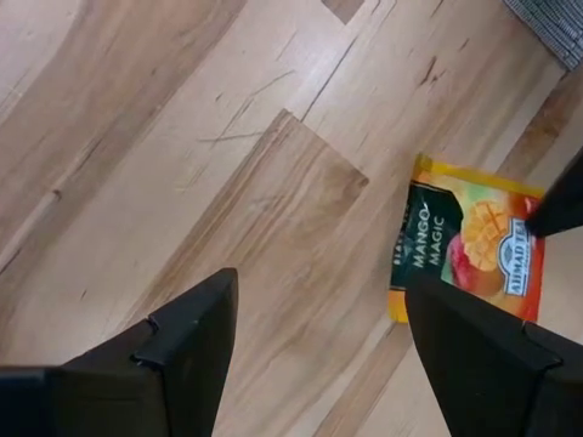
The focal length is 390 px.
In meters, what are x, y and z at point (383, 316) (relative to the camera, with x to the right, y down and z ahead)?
(0.037, 0.039, 0.157)

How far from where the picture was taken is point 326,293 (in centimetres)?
15.1

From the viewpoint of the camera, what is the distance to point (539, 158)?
6.65 inches

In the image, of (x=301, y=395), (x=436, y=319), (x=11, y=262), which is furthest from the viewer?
(x=301, y=395)

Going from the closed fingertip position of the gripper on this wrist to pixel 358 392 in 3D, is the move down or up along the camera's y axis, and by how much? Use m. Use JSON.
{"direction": "down", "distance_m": 0.050}

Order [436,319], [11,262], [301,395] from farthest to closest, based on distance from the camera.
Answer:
[301,395] → [11,262] → [436,319]

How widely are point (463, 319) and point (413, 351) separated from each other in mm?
93

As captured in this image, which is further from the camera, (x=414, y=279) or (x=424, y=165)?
(x=424, y=165)

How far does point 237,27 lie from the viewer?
136mm

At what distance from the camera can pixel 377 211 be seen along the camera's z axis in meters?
0.15

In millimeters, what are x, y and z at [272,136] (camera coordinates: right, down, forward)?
(-7, -29, 142)

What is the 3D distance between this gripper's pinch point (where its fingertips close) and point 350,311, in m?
0.05

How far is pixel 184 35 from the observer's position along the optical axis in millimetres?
132

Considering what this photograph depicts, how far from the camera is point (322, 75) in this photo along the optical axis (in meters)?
0.14

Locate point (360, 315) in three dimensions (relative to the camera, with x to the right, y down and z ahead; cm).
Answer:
(2.7, 3.8, 15.5)

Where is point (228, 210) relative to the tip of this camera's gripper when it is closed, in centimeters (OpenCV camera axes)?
(-3.3, -2.3, 3.1)

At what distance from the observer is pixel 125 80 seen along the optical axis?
0.13m

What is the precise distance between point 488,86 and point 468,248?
0.220 ft

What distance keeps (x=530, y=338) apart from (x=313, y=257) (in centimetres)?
8.8

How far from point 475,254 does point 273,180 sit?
0.09m

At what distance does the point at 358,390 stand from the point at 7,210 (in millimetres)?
141

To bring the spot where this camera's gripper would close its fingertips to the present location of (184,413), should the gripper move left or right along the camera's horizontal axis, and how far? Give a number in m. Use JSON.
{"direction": "left", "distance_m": 0.029}

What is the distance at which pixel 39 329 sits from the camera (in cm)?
12.9

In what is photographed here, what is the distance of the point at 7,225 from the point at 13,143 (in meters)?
0.03

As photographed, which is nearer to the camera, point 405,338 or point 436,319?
point 436,319

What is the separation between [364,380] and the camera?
15.8 cm

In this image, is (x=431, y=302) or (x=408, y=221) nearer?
(x=431, y=302)
